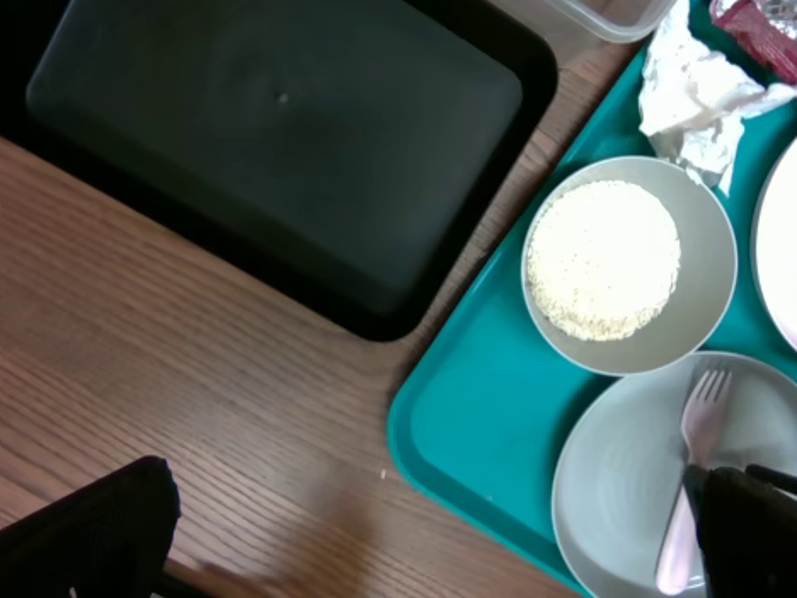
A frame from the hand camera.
What is the remaining forward travel for the fingers to reach the white plate seen at (x=625, y=452)? I need it in centimeters. Digits only. -> 20.7
Is 40 cm more than the distance from the fingertips to the white fork seen at (x=704, y=409)? -> yep
Does the end effector need a leftward or rightward shift to align with the white plate seen at (x=625, y=452)? -> right
